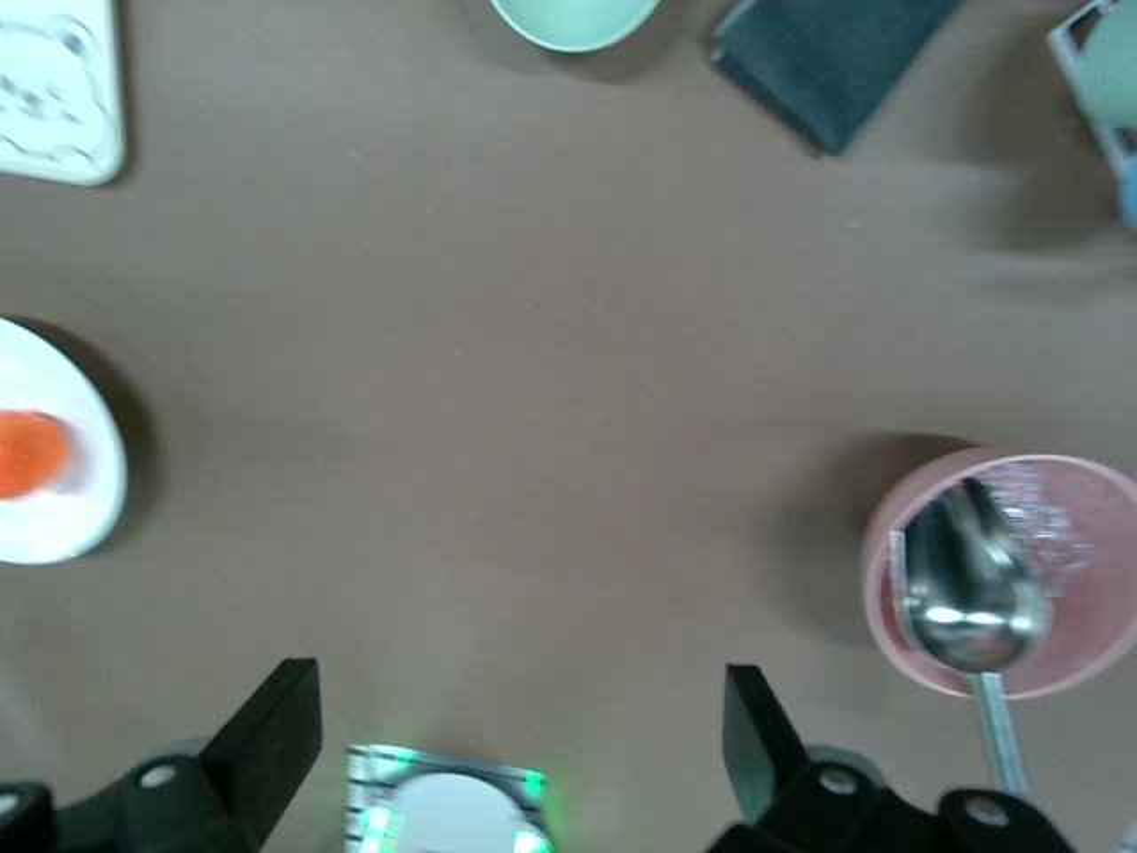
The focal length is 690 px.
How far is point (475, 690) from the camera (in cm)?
65.7
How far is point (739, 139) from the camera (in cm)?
48.7
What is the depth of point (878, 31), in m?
0.450
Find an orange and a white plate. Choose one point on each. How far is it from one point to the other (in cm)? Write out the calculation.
Orange: at (32, 439), depth ≈ 56.0 cm
White plate: at (48, 525), depth ≈ 60.8 cm
Difference across the image ≈ 8.0 cm
Depth difference = 60.8 - 56.0 = 4.8 cm
Straight-line distance = sqrt(difference across the image^2 + depth difference^2) = sqrt(8.0^2 + 4.8^2) = 9.3 cm
